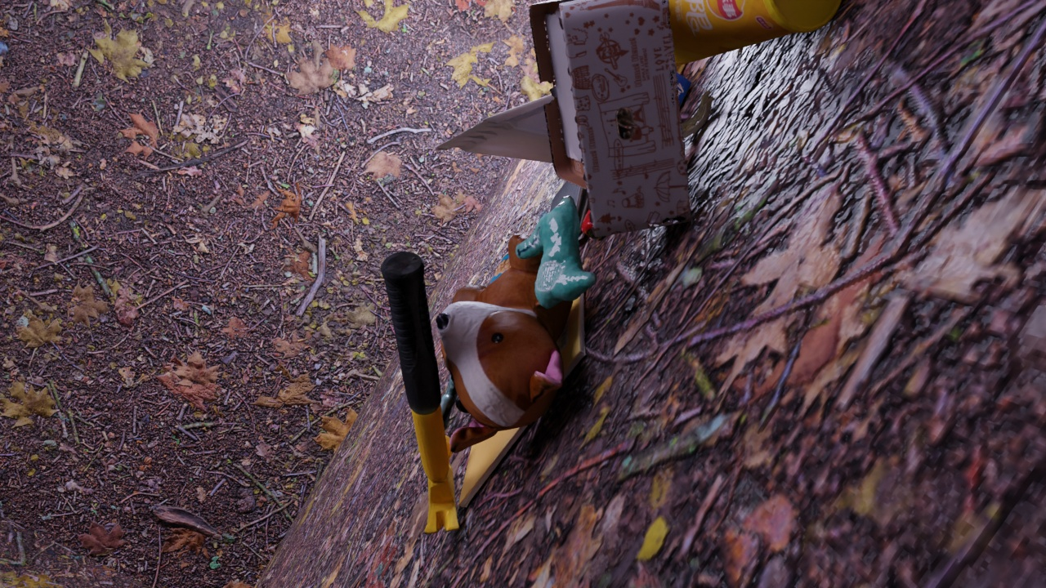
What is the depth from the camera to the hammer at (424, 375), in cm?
64.2
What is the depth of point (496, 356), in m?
0.57
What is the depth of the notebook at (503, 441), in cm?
73.5
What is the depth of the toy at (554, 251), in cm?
59.4
